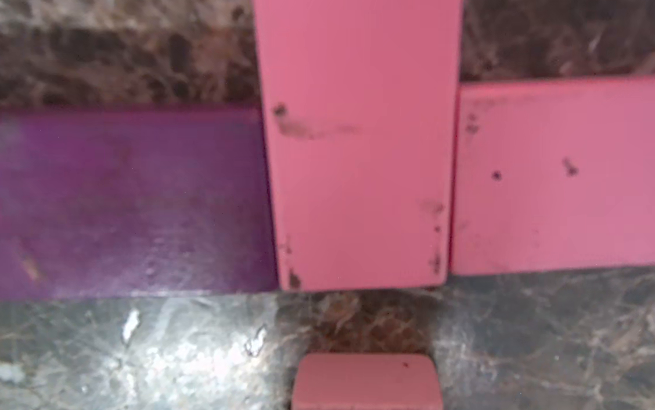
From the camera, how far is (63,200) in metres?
0.065

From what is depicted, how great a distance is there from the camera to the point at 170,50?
7.1 centimetres

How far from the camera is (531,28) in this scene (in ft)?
0.219

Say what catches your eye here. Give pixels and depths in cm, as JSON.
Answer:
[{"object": "side pink block", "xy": [632, 174], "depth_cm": 5.9}, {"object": "purple block", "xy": [73, 206], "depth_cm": 6.5}, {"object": "light pink block", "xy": [364, 386], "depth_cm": 7.7}]

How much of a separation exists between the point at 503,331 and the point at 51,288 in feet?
0.291

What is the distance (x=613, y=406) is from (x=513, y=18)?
0.292 feet

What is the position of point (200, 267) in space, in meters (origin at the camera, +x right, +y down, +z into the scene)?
(-0.021, 0.010, 0.068)

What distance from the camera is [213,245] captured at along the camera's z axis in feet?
0.217

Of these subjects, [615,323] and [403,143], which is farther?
[615,323]

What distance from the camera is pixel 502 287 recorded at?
0.082m

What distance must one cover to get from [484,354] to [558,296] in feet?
0.067

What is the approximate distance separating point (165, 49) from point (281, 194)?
1.28 inches

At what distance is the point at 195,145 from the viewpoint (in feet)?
0.200

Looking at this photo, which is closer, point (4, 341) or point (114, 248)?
point (114, 248)

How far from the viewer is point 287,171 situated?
0.061 meters

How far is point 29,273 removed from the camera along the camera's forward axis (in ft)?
0.226

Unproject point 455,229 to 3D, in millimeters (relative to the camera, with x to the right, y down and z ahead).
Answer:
(21, 4, 63)

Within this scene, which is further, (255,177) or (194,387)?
(194,387)
